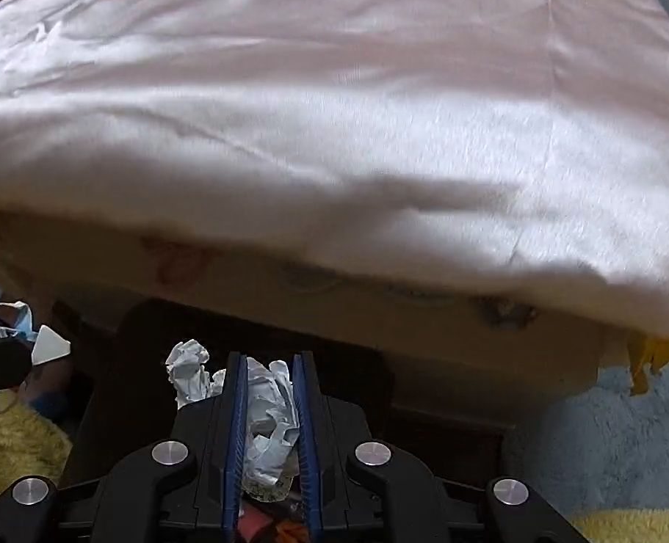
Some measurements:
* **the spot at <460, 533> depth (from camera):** 6.9 centimetres
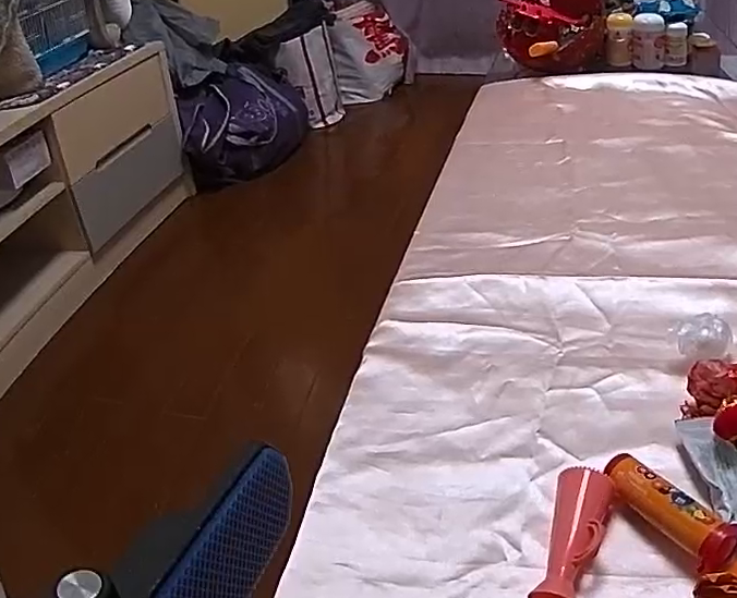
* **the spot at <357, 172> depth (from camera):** 194.1 centimetres
